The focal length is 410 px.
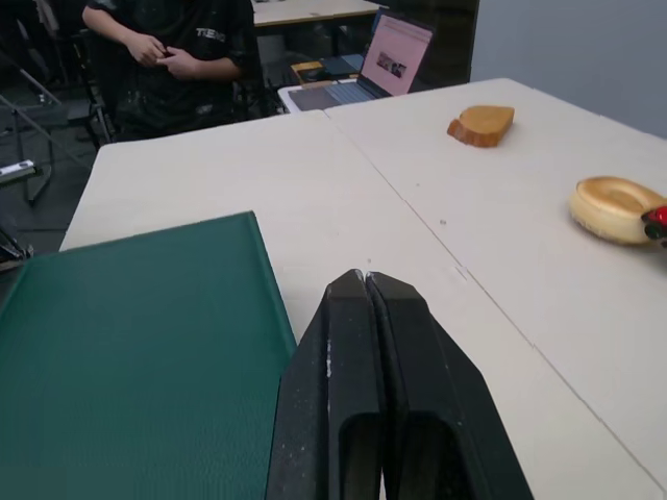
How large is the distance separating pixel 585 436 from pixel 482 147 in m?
0.386

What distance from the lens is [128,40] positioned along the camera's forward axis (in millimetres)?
1170

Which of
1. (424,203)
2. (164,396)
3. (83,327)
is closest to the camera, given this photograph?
(164,396)

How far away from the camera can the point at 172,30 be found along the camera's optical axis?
1.197 meters

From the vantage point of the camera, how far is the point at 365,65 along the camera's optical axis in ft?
4.067

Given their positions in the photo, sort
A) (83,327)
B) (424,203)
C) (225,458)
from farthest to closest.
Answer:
1. (424,203)
2. (83,327)
3. (225,458)

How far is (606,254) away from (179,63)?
1252 millimetres

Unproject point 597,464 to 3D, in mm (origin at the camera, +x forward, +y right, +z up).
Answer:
(228, 149, -121)

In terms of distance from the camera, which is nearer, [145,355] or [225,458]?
[225,458]

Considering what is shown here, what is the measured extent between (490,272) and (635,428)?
0.145 m

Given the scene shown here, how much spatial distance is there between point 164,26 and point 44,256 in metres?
1.152

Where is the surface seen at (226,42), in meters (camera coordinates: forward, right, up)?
(1.281, -0.337, 0.653)

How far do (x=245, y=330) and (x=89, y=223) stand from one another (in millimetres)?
374

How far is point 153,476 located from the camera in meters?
0.161

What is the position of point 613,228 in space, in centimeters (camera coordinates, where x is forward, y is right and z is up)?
(34.4, 23.8, 1.7)

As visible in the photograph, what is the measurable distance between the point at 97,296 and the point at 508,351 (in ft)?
0.910

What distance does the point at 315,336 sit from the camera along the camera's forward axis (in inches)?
2.89

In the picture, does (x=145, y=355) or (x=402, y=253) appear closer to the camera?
(x=145, y=355)

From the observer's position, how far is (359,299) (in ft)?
0.252

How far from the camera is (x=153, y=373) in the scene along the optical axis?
20.3 cm

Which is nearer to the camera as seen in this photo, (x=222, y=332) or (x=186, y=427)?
(x=186, y=427)

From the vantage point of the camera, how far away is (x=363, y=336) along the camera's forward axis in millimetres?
68

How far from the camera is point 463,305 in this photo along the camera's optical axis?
1.061ft
